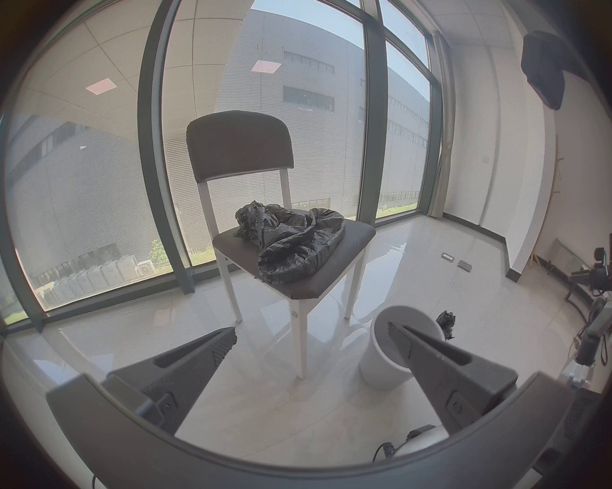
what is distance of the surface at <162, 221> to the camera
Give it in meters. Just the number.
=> 0.578
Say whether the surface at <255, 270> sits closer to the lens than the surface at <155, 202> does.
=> yes
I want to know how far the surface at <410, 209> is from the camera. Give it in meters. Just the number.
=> 2.155
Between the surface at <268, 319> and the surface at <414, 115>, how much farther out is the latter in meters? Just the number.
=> 0.736
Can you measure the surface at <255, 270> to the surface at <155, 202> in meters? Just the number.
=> 0.626
